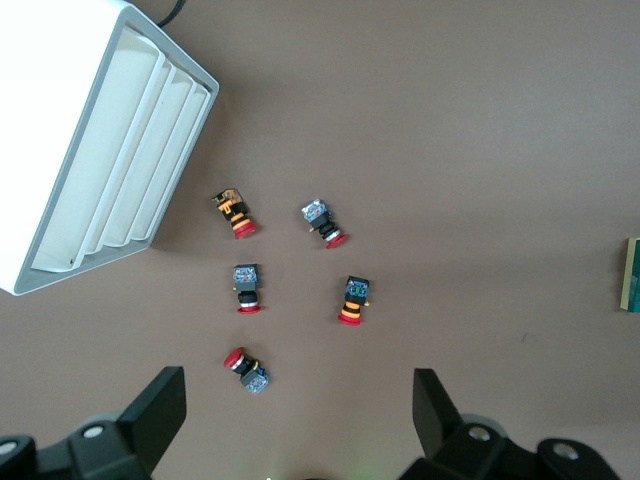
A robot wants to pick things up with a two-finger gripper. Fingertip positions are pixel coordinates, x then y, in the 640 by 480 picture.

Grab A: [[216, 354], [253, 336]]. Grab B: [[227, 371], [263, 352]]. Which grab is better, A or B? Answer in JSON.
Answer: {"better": "B", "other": "slips"}

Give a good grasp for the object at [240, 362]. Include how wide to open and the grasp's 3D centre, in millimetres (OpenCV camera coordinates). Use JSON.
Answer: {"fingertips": [[226, 353], [270, 382]], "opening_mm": 90, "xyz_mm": [-128, 212, 664]}

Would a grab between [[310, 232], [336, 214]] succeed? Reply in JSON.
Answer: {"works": true}

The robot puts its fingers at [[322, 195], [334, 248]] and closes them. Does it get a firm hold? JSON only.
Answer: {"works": true}

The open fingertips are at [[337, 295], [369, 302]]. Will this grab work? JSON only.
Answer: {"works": true}

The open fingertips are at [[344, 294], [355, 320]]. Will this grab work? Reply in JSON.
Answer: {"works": false, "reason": "finger_hits_object"}

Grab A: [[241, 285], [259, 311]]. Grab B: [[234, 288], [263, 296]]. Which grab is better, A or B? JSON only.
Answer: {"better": "B", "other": "finger_hits_object"}

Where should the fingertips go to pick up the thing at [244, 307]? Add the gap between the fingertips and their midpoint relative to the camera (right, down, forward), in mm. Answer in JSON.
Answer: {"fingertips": [[233, 289], [266, 285]], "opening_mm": 54, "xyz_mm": [-121, 71, 641]}

